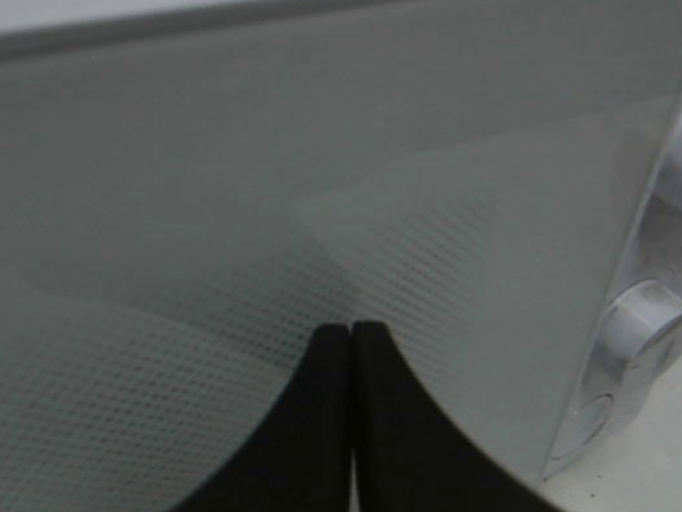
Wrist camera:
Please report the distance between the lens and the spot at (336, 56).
about 95 mm
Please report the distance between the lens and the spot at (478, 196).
about 128 mm
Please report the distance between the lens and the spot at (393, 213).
about 118 mm
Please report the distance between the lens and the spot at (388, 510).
about 66 mm
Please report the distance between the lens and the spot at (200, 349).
about 112 mm
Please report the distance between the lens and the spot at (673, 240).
about 221 mm
